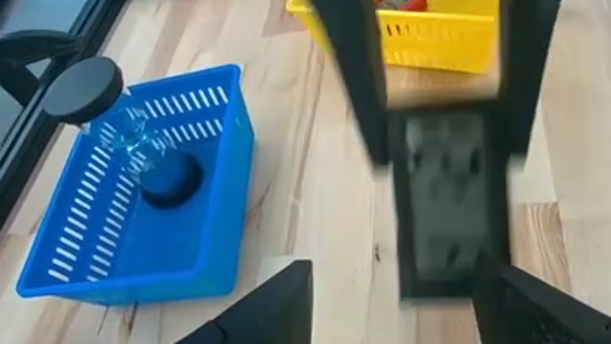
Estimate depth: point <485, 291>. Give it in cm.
about 9.4 cm
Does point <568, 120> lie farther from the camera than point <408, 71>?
no
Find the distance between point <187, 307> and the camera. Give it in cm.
about 29.6 cm
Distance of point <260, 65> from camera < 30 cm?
no
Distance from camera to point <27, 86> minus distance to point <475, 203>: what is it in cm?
about 37.5 cm
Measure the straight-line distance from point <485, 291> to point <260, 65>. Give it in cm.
about 34.5 cm
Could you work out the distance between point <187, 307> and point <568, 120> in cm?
about 26.1 cm
